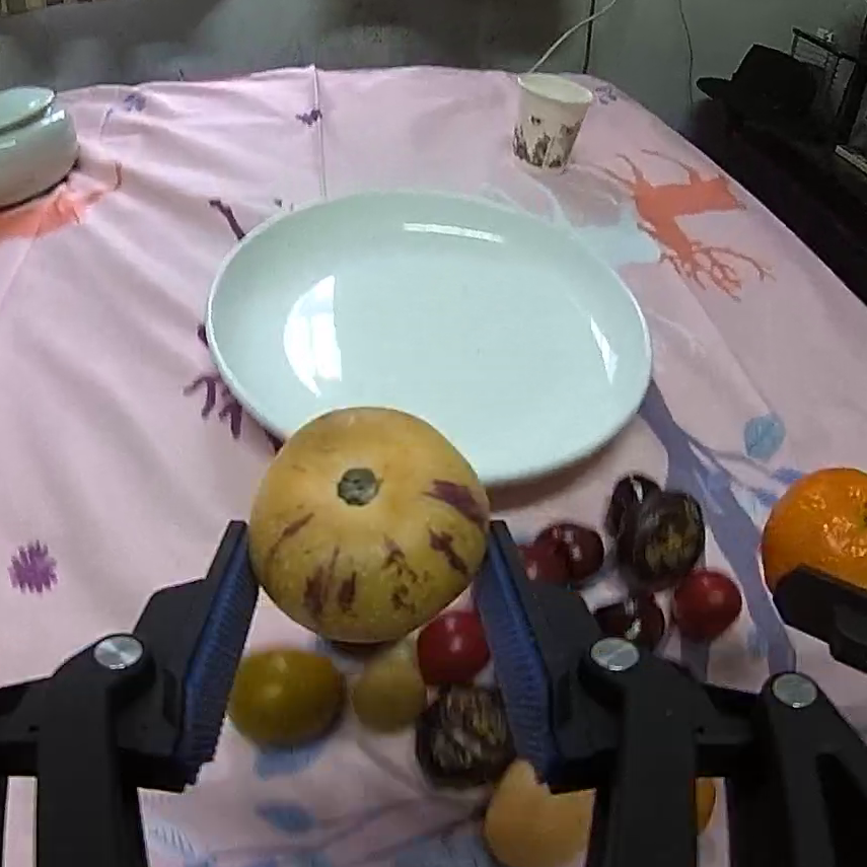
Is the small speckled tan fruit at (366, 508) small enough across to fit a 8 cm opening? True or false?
True
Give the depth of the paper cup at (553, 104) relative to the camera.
Around 0.491 m.
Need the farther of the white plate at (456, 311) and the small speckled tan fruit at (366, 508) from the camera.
The white plate is further away.
